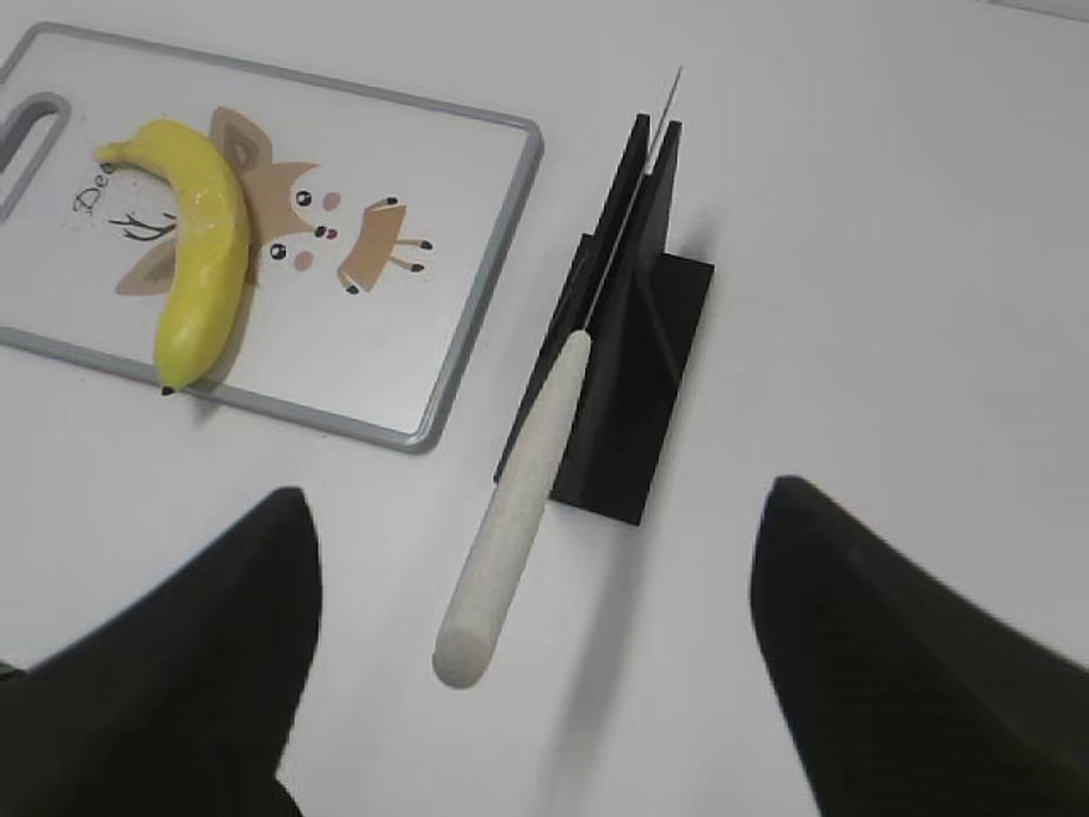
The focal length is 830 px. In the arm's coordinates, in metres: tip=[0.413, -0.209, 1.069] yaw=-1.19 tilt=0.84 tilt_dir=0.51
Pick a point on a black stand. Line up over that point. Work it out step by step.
Black stand: pixel (630, 377)
Going straight down, the gripper lands at: (616, 678)
Gap right in the image ≈ 0.015 m
Gap up in the image ≈ 0.145 m
Image right, in the arm's axes = (cos(yaw), sin(yaw)) = (cos(-1.19), sin(-1.19)) = (0.372, -0.928)
Image up, in the arm's axes = (-sin(yaw), cos(yaw)) = (0.928, 0.372)
Move = gap right · image right + gap up · image up = 0.015 · (0.372, -0.928) + 0.145 · (0.928, 0.372) = (0.140, 0.040) m
New position = tip + move = (0.413, -0.209) + (0.140, 0.040) = (0.553, -0.169) m
Length of the move = √(0.140² + 0.040²) = 0.146 m
Lined up already (within 0.02 m)? 0.146 ≥ 0.02, so no
